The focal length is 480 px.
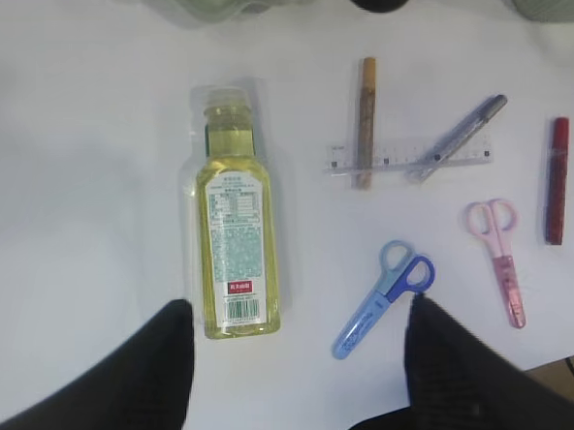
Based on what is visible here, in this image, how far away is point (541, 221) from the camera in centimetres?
46.6

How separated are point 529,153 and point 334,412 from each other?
31.1 centimetres

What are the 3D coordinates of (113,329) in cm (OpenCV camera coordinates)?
(-14.4, 9.5, 40.3)

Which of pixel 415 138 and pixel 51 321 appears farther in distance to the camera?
pixel 415 138

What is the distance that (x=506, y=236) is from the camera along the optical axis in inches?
18.04

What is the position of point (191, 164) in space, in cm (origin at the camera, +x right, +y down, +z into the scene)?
(-8.5, -4.6, 42.7)

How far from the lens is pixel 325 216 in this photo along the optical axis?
1.437ft

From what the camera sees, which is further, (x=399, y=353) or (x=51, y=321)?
(x=399, y=353)

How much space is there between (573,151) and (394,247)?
214 millimetres

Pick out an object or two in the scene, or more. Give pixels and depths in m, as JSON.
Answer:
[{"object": "bottle", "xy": [235, 240], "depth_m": 0.363}]

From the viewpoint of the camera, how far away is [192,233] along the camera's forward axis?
420 millimetres

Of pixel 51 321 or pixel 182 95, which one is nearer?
pixel 51 321

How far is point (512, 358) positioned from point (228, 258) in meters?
0.29

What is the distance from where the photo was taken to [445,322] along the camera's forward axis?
10.3 centimetres

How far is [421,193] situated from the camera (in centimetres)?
45.3

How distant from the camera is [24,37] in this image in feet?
1.39

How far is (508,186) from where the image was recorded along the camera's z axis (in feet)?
1.53

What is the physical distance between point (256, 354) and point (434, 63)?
328 millimetres
